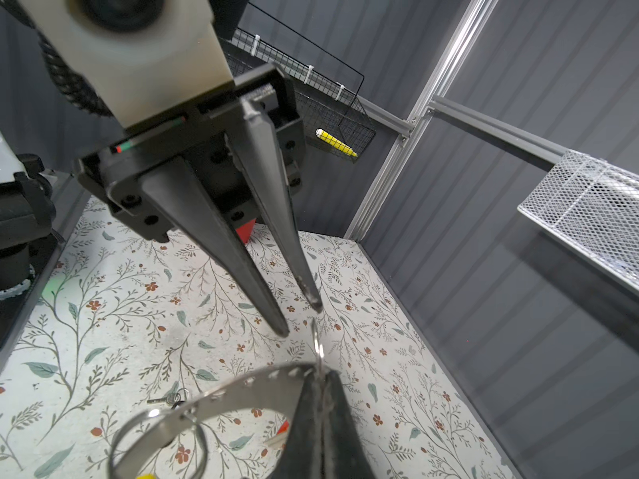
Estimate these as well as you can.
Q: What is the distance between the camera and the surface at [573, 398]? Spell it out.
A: Eighteen inches
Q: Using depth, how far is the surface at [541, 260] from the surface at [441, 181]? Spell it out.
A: Twelve inches
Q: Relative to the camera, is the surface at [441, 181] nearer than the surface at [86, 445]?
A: No
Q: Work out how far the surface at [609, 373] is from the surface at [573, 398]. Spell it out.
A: Three inches
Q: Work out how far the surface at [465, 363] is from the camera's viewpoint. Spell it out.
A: Twenty-four inches
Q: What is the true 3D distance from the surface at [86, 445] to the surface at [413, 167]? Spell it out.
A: Thirty-three inches
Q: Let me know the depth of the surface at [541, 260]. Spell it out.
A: Twenty inches
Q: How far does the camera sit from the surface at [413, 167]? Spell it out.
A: Thirty-two inches
